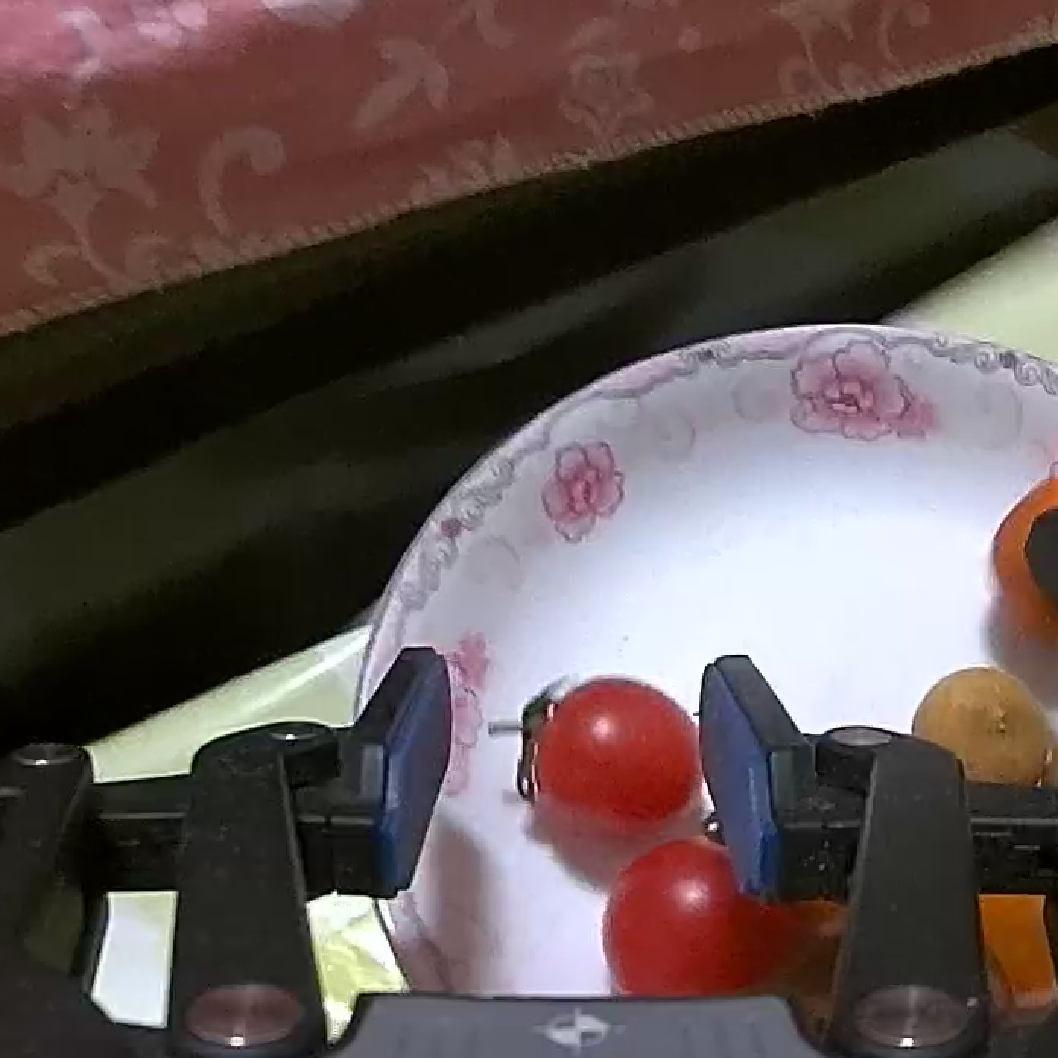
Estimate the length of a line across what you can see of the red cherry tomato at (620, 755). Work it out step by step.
Physical span ≈ 2.5 cm
Edge pixels: (591, 824), (650, 687)
Span in the image = √((650 - 591)² + (824 - 687)²) = 149 px
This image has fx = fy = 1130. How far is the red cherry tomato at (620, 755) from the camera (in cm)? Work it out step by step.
Depth = focal length · physical span / span in the image = 1130 · 2.5 / 149 = 19.0 cm
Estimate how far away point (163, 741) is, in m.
0.202
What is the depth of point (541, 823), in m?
0.188
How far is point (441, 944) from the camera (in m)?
0.158
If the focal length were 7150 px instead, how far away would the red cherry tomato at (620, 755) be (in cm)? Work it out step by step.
Depth = focal length · physical span / span in the image = 7150 · 2.5 / 149 = 120.0 cm
